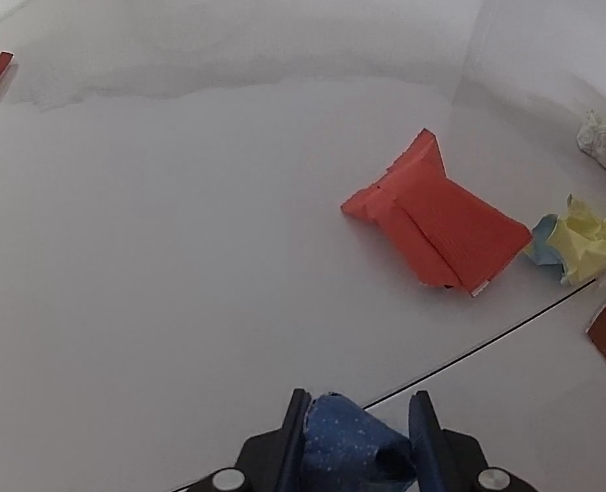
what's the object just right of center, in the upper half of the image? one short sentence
It's a red, creased packet-like object that looks like folded paper or a wrapper.
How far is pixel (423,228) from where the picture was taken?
Approx. 6.2 in.
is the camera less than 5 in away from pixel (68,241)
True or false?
False.
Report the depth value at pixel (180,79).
Approx. 10.3 in.
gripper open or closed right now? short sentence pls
The gripper is partly open, with a blue speckled object between its jaws.
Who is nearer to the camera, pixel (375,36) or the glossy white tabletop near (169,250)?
The glossy white tabletop near (169,250).
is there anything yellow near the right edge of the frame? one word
Yes
